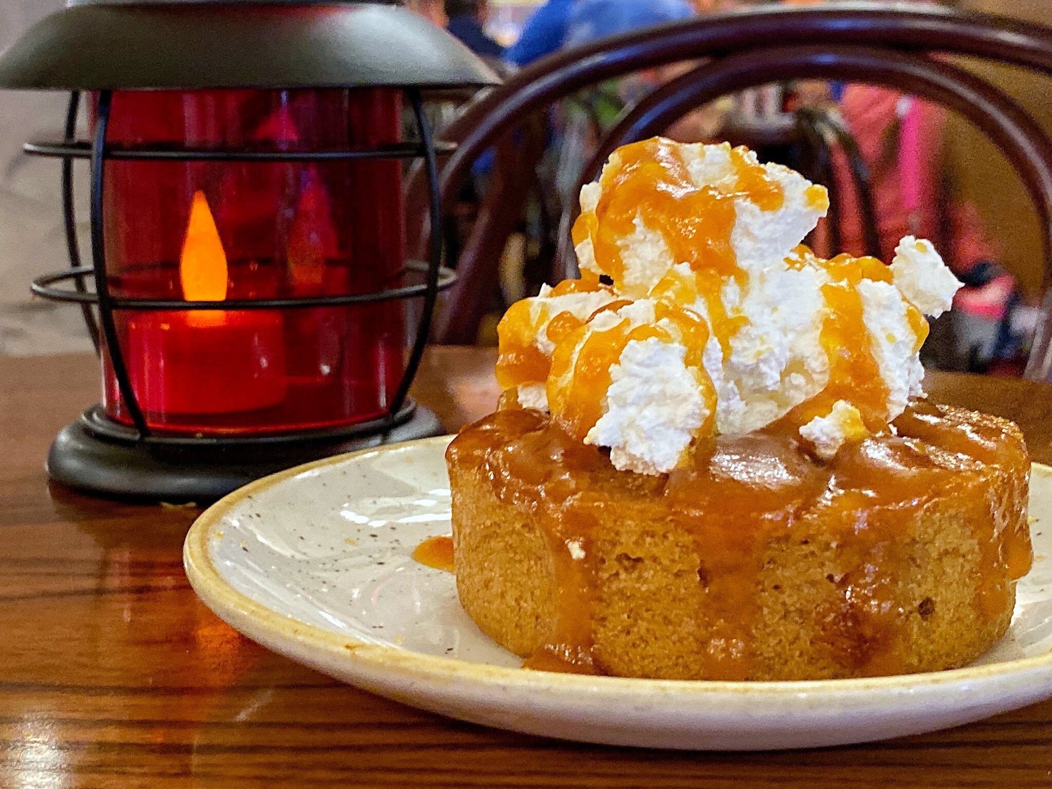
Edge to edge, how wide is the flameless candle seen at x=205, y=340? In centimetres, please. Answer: Something like 3.9 cm.
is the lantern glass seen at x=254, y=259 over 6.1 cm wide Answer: yes
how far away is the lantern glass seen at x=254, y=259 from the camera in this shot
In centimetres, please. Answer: That's 46.7 cm.
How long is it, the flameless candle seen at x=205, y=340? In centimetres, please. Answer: Probably 5.6 cm.
